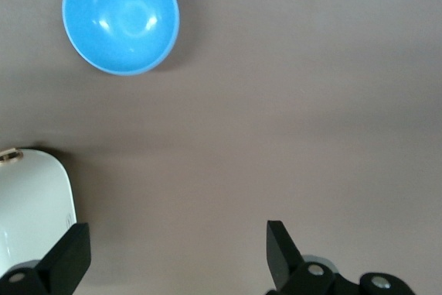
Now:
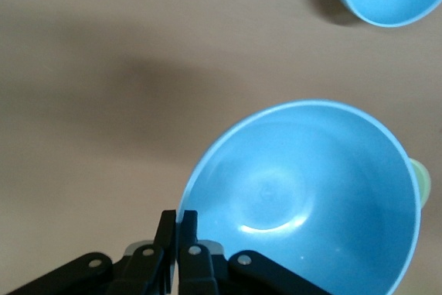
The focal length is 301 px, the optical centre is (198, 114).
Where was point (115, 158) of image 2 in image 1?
[356, 159]
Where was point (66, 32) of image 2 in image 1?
[317, 55]
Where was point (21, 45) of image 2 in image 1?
[279, 74]
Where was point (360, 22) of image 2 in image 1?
out of view
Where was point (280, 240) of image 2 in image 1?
out of view
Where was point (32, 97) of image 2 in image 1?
[286, 118]
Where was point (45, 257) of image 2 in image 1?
hidden
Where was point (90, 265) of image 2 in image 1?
on the gripper
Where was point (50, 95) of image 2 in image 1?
[302, 113]
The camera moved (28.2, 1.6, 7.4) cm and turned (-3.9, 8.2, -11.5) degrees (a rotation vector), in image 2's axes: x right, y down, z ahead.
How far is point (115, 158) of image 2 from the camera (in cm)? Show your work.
Match in image 1: (356, 159)
Lens distortion: small
Without the rotation = (356, 159) rotated by (3.9, -8.2, 11.5) degrees = (294, 161)
Shift in x = 294 - 115 = 179 px
Pixels from centre = 294 - 198 = 96 px
Depth = (focal length * move right - pixels from centre * move ahead) / shift = (301 * 28.2 - 96 * 7.4) / 179 = (8488.2 - 710.4) / 179 = 7777.8 / 179 = 43.5 cm
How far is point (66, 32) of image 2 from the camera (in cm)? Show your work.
Match in image 1: (317, 55)
Lens distortion: small
Without the rotation = (317, 55) rotated by (3.9, -8.2, 11.5) degrees = (282, 57)
Shift in x = 282 - 66 = 216 px
Pixels from centre = 282 - 198 = 84 px
Depth = (focal length * move right - pixels from centre * move ahead) / shift = (301 * 28.2 - 84 * 7.4) / 216 = (8488.2 - 621.6) / 216 = 7866.6 / 216 = 36.4 cm
